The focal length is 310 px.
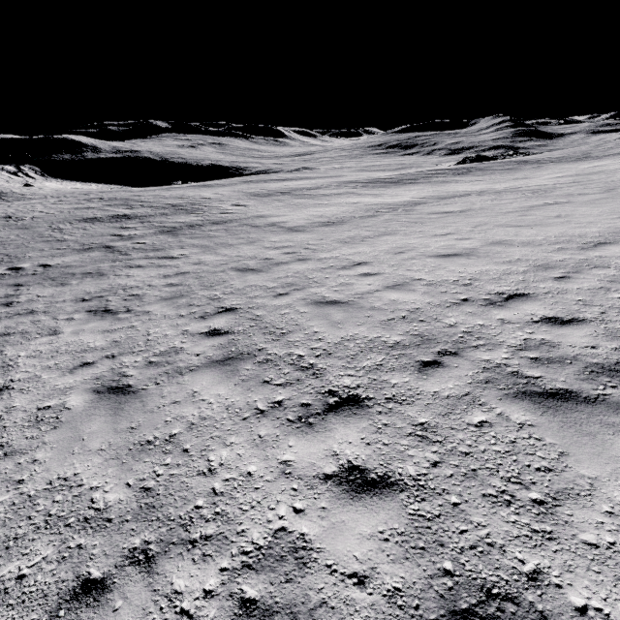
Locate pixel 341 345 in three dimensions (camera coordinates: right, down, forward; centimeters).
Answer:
(51, 58, 507)

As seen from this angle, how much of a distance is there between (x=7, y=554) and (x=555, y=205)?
17.6m

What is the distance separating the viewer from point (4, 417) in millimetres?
4488

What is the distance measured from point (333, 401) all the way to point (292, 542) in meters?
1.65

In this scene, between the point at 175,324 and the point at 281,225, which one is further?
the point at 281,225

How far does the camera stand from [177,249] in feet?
43.6

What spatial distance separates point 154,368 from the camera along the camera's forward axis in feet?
17.0

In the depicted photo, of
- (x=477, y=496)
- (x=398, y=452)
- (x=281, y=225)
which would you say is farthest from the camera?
(x=281, y=225)

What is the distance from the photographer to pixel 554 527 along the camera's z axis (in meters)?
2.30

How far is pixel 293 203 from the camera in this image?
23641 mm

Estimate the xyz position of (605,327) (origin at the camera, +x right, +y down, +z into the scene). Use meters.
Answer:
(4.24, 0.26, 4.44)

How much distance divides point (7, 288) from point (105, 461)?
10478mm

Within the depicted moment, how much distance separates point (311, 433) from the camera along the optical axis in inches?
137

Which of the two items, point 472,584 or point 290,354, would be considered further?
point 290,354

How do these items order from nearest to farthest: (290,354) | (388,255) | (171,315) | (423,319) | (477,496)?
1. (477,496)
2. (290,354)
3. (423,319)
4. (171,315)
5. (388,255)

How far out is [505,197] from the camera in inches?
686

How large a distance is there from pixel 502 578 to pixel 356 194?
27.4m

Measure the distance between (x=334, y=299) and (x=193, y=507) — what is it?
15.4 ft

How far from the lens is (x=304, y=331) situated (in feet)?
18.6

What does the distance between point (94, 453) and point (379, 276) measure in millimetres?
6457

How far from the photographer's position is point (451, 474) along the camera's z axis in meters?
2.80

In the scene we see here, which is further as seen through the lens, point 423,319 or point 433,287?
point 433,287

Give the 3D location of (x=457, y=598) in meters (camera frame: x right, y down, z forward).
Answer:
(0.96, 1.88, 2.02)
